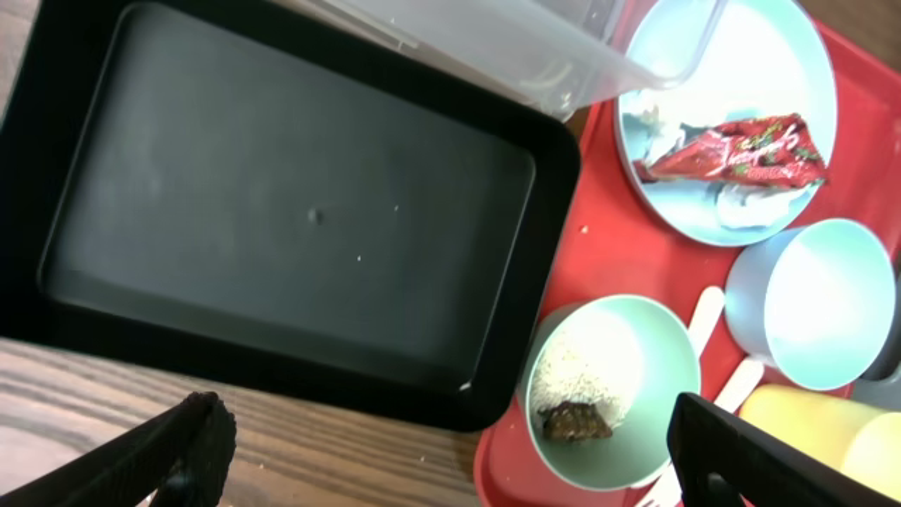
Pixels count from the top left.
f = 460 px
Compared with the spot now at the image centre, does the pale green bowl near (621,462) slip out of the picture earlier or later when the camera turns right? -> later
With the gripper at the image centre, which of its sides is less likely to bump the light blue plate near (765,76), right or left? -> left
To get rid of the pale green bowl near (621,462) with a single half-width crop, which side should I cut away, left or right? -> right
